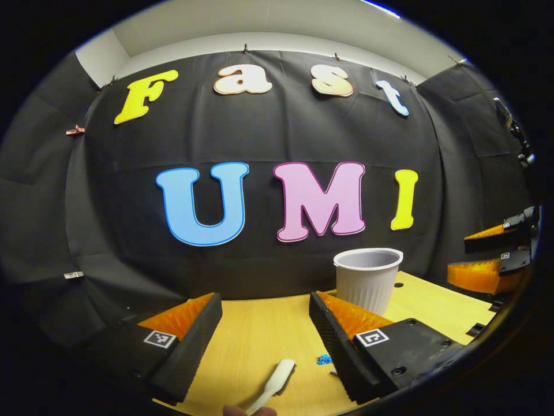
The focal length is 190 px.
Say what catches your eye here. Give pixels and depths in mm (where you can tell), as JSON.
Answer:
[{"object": "wooden desktop", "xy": [261, 335], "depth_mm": 426}, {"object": "bin", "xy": [367, 277], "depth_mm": 400}, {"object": "small white broom", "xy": [273, 382]}]

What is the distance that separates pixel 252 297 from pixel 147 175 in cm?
62.6

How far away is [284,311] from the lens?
55.6cm

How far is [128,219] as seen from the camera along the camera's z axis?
0.489 metres

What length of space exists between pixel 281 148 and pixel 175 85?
0.543 meters

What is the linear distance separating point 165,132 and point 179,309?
634mm

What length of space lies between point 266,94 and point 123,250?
83.5cm

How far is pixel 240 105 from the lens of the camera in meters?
0.543

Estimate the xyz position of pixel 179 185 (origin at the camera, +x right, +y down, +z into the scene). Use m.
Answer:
(-0.304, -0.081, 0.516)

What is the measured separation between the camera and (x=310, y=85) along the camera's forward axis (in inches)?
22.88

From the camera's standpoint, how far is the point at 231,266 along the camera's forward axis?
1.911 feet

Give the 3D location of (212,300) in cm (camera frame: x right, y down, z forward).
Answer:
(-4.9, 8.3, 12.3)

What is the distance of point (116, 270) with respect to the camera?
0.449 m

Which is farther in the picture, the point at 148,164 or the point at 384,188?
the point at 384,188

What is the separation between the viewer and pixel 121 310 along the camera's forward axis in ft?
1.308

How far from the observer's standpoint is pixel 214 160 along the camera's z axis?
0.535 metres

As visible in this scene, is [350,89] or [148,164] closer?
[148,164]
